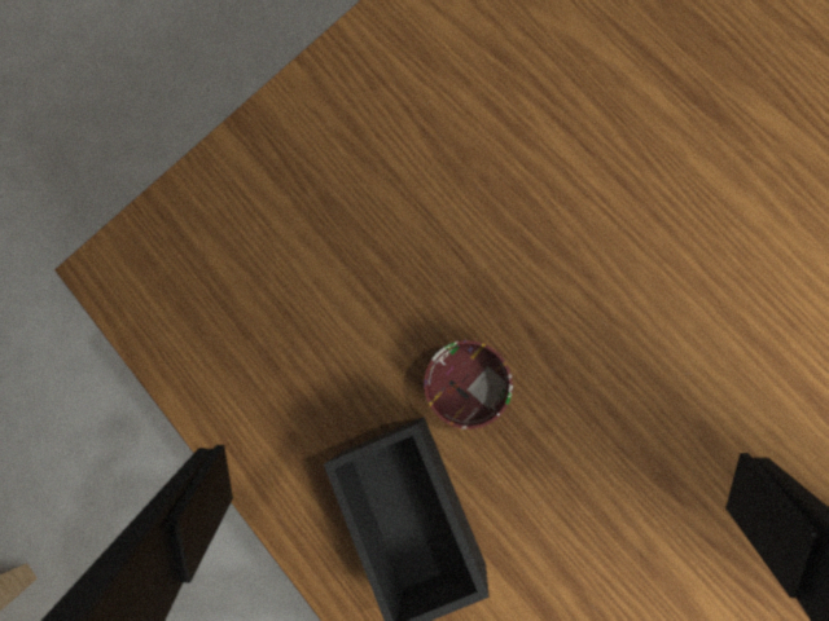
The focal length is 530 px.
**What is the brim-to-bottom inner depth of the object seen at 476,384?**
~3.6 cm.

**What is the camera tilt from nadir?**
~8°.

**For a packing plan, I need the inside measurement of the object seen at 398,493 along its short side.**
~7.1 cm.

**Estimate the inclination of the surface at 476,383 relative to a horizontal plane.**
~0°.

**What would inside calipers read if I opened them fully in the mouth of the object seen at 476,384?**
~7.1 cm.

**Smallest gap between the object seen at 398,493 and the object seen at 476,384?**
~1.4 cm.

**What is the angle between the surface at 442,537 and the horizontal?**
~0°.

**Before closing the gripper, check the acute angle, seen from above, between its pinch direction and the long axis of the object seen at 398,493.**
~66°.

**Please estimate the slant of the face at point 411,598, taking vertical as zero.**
~0°.

